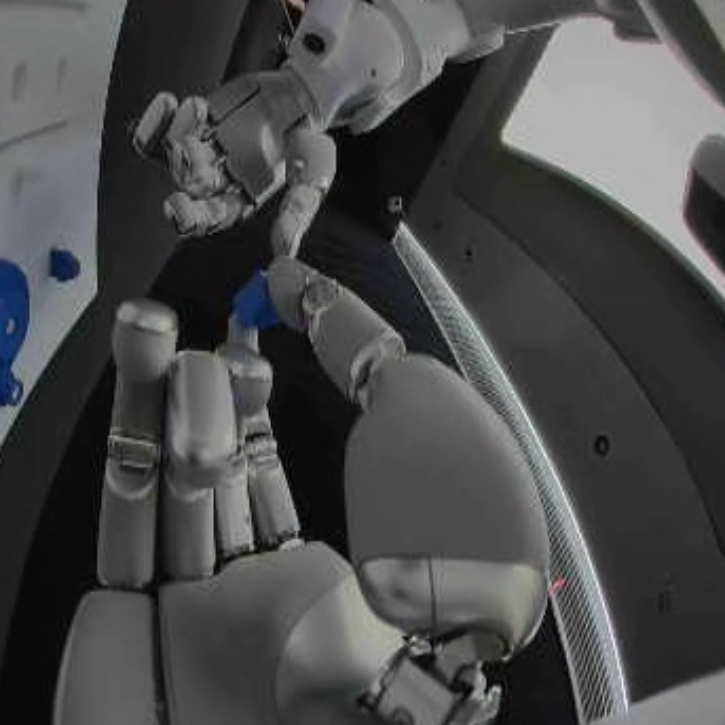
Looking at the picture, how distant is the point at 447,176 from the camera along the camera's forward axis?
224.4 cm

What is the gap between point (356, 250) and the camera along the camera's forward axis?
210.7 centimetres

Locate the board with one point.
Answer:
(1, 94)

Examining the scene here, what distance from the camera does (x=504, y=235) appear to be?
170.0 cm

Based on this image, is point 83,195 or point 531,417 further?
point 531,417

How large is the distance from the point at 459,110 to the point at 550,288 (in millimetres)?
1587

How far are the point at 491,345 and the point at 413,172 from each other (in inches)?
60.65

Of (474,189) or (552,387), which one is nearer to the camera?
(552,387)

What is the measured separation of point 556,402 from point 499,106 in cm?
169.3

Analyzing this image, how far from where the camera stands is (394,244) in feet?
9.372

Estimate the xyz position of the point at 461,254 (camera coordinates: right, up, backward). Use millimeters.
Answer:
(754, 638, -2044)

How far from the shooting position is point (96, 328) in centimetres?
24.1

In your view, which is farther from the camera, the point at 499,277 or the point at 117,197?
the point at 499,277

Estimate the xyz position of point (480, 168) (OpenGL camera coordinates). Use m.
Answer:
(0.919, 1.143, -1.895)

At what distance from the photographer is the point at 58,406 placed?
17.8 centimetres

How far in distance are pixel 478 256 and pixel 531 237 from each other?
1.414ft

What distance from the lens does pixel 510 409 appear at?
1.468 m

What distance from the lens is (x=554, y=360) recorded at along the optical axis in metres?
1.330
